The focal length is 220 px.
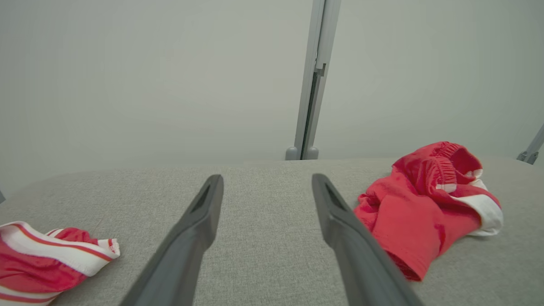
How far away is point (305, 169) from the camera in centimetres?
40.1

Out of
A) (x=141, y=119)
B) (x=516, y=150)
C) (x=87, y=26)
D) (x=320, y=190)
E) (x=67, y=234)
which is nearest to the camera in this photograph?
(x=320, y=190)

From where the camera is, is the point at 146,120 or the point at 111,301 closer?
the point at 111,301

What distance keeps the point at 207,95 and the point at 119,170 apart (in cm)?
33.2

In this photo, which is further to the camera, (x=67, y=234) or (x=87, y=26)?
(x=87, y=26)

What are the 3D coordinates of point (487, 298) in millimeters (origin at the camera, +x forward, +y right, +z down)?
(192, 206, 138)

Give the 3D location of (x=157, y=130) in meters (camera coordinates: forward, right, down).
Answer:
(0.663, -0.337, -0.066)

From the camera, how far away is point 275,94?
0.672 metres

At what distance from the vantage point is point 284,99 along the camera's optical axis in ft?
2.244

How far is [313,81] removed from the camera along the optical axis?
2.262 feet

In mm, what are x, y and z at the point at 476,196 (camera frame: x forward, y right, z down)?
(244, 235, 50)

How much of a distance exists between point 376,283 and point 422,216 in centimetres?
21.8

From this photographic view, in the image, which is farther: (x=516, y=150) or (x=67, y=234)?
(x=516, y=150)

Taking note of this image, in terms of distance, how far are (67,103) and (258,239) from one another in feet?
2.203

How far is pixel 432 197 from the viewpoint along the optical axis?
26.7 cm

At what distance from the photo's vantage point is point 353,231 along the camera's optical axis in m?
0.073

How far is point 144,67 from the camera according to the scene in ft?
1.907

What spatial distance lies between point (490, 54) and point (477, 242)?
2.549 feet

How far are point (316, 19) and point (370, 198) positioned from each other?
1.693 feet

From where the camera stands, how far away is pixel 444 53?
2.246 feet

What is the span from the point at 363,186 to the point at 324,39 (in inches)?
18.03

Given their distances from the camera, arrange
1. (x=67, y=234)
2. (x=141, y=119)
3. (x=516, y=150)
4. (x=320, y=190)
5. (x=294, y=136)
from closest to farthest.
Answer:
(x=320, y=190) < (x=67, y=234) < (x=141, y=119) < (x=294, y=136) < (x=516, y=150)

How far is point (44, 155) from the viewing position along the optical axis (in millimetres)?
639
